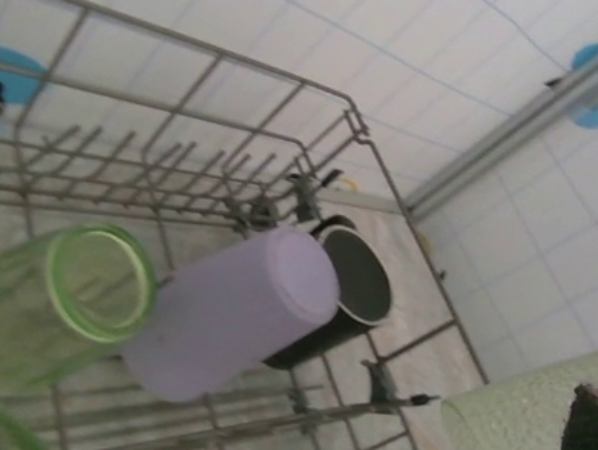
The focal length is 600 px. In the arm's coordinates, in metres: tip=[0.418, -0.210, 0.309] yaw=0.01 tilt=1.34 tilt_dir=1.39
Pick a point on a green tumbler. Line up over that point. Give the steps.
Green tumbler: pixel (49, 300)
Spot straight below the gripper: below the picture
Offset right in the picture ≈ -0.001 m
Offset up in the picture ≈ 0.128 m
Picture right, in the arm's axes = (cos(yaw), sin(yaw)) = (cos(0.01), sin(0.01)) = (1.000, 0.010)
Picture up, in the arm's axes = (-sin(yaw), cos(yaw)) = (-0.010, 1.000)
Move = offset right × picture right + offset up × picture up = -0.001 × (1.000, 0.010) + 0.128 × (-0.010, 1.000) = (-0.002, 0.128) m
New position = tip + move = (0.418, -0.210) + (-0.002, 0.128) = (0.416, -0.082) m
Length of the move = √((-0.002)² + 0.128²) = 0.128 m
Lined up to begin with (within 0.02 m)? 0.128 ≥ 0.02, so no
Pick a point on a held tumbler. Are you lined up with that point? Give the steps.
Held tumbler: pixel (517, 447)
Spot straight below the gripper: below the picture
Offset right in the picture ≈ 0.119 m
Offset up in the picture ≈ 0.040 m
Picture right, in the arm's axes = (cos(yaw), sin(yaw)) = (cos(0.01), sin(0.01)) = (1.000, 0.010)
Picture up, in the arm's axes = (-sin(yaw), cos(yaw)) = (-0.010, 1.000)
Move = offset right × picture right + offset up × picture up = 0.119 × (1.000, 0.010) + 0.040 × (-0.010, 1.000) = (0.119, 0.041) m
New position = tip + move = (0.418, -0.210) + (0.119, 0.041) = (0.537, -0.169) m
Length of the move = √(0.119² + 0.041²) = 0.126 m
Lined up (within 0.02 m)? 0.126 ≥ 0.02, so no
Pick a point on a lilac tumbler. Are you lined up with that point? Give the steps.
Lilac tumbler: pixel (233, 307)
Spot straight below the gripper: below the picture
Offset right in the picture ≈ 0.095 m
Offset up in the picture ≈ 0.160 m
Picture right, in the arm's axes = (cos(yaw), sin(yaw)) = (cos(0.01), sin(0.01)) = (1.000, 0.010)
Picture up, in the arm's axes = (-sin(yaw), cos(yaw)) = (-0.010, 1.000)
Move = offset right × picture right + offset up × picture up = 0.095 × (1.000, 0.010) + 0.160 × (-0.010, 1.000) = (0.093, 0.161) m
New position = tip + move = (0.418, -0.210) + (0.093, 0.161) = (0.511, -0.049) m
Length of the move = √(0.093² + 0.161²) = 0.186 m
Lined up (within 0.02 m)? 0.186 ≥ 0.02, so no
